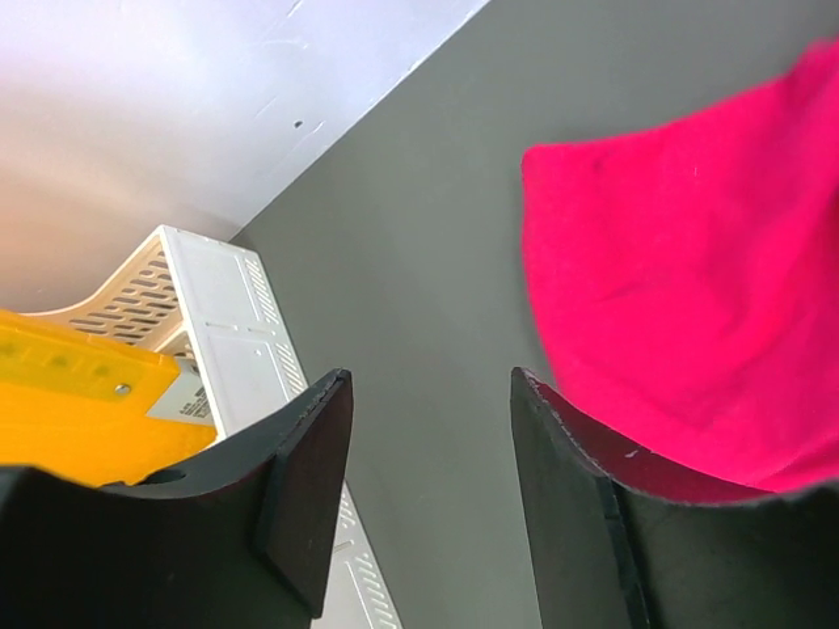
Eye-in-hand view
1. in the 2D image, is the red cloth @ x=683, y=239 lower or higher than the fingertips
The red cloth @ x=683, y=239 is higher in the 2D image.
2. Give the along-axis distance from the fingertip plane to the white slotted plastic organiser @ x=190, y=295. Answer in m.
Roughly 0.145 meters ahead of the tips.
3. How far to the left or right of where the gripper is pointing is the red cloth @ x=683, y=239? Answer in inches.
5.1 inches to the right to line up with the red cloth @ x=683, y=239.
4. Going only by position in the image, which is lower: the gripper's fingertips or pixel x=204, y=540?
Pixel x=204, y=540 is lower in the image.
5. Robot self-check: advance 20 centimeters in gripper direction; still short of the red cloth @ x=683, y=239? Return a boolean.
False
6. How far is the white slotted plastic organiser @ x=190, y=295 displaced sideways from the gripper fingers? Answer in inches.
My estimate is 6.2 inches to the left.
